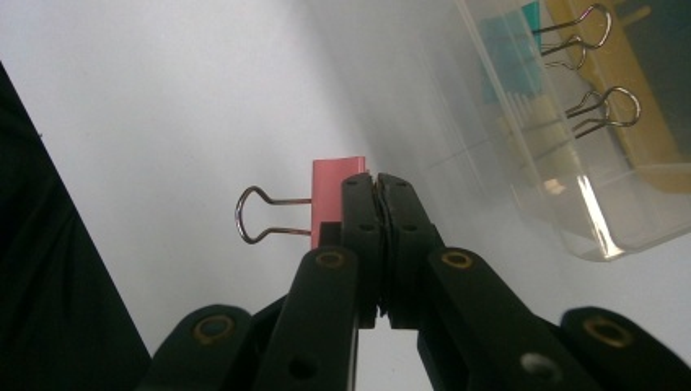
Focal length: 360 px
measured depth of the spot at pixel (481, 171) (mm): 219
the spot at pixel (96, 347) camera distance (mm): 276
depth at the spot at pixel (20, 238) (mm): 288
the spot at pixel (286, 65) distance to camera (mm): 218
